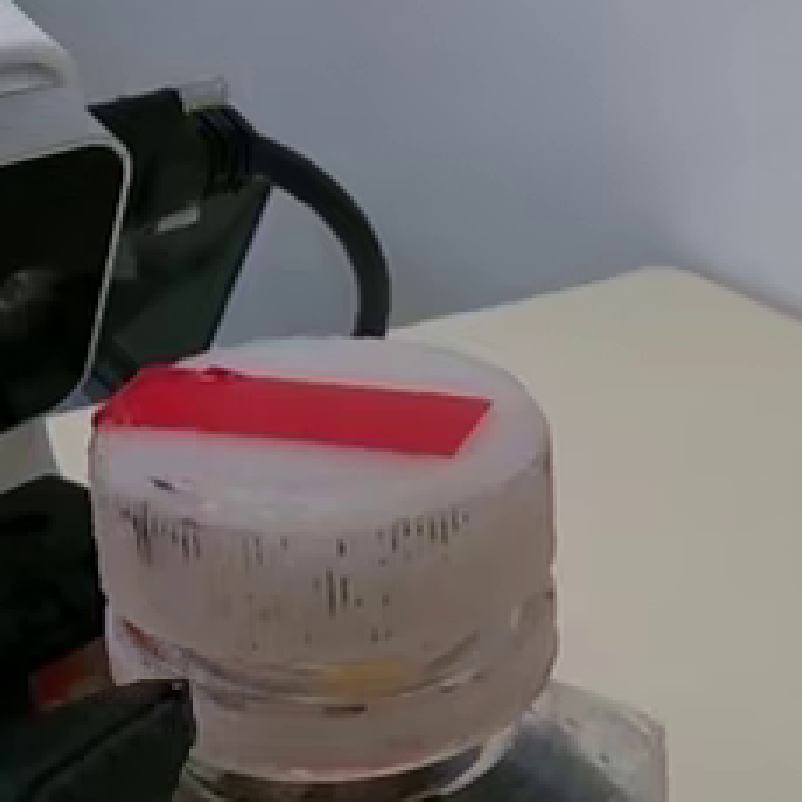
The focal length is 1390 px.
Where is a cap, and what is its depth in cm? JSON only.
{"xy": [327, 513], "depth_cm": 10.4}
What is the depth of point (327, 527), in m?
0.10
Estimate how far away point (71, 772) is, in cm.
8.0
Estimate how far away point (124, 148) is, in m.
0.14
